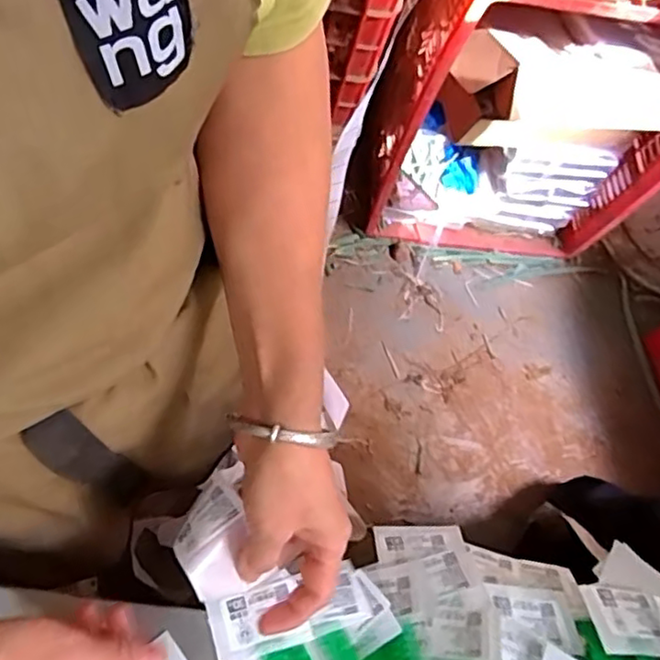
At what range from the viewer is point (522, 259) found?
5.149 feet

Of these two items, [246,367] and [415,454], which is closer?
[246,367]

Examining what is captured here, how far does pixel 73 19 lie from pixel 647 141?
1323 millimetres

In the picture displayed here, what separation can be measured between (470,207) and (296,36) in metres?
1.160

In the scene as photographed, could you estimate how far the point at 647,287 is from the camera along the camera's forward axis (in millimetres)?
1587

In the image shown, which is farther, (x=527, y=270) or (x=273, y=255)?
(x=527, y=270)

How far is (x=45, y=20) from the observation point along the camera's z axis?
16.5 cm

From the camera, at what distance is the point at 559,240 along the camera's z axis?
1565 millimetres

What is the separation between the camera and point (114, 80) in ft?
0.606

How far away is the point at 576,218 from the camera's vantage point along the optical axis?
151.2 centimetres

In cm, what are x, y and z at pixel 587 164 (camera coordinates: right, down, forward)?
(48.5, -33.5, 135.2)

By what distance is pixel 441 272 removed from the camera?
4.971 ft

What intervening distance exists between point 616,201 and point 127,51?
55.33 inches

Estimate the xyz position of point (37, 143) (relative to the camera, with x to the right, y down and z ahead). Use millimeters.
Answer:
(-94, -60, 183)

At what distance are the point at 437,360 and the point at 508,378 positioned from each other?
0.532 feet

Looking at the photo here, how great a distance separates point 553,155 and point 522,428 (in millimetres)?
557

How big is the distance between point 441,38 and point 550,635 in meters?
0.911

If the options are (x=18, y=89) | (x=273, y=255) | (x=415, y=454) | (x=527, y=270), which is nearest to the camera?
(x=18, y=89)

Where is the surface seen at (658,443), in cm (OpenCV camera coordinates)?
(65.2, 22.7, 147.0)

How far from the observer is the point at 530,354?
59.05 inches

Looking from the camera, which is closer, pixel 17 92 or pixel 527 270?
pixel 17 92

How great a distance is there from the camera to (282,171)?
1.083 ft

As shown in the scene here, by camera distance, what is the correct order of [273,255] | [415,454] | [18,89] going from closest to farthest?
[18,89] < [273,255] < [415,454]
